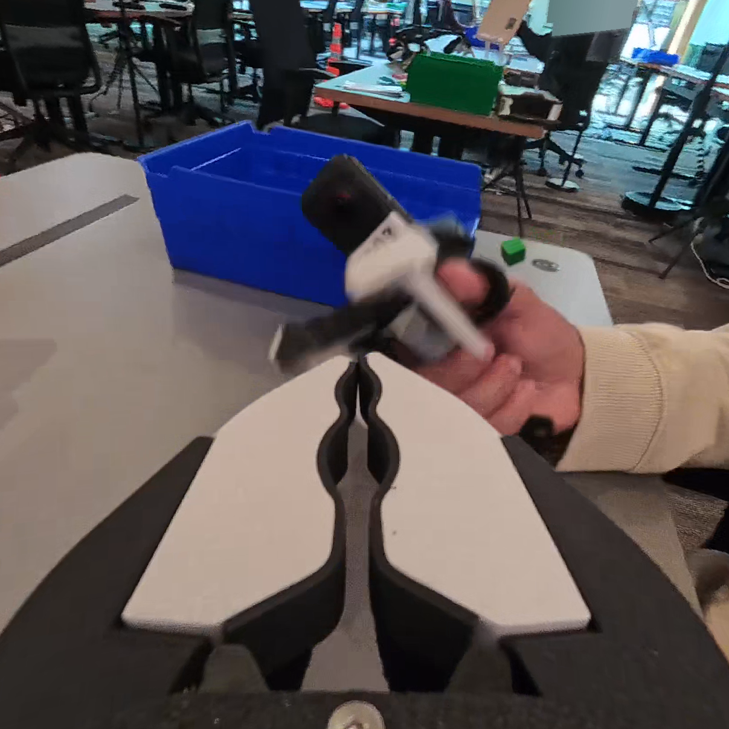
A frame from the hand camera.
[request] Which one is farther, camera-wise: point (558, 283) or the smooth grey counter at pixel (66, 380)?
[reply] Point (558, 283)
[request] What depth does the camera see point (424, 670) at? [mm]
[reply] 210 millimeters
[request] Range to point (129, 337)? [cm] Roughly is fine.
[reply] 39 centimeters
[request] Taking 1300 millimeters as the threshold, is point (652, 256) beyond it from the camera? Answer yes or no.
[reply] Yes
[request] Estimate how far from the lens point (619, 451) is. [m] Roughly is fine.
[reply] 0.30 meters
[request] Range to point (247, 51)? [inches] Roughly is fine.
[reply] 164 inches
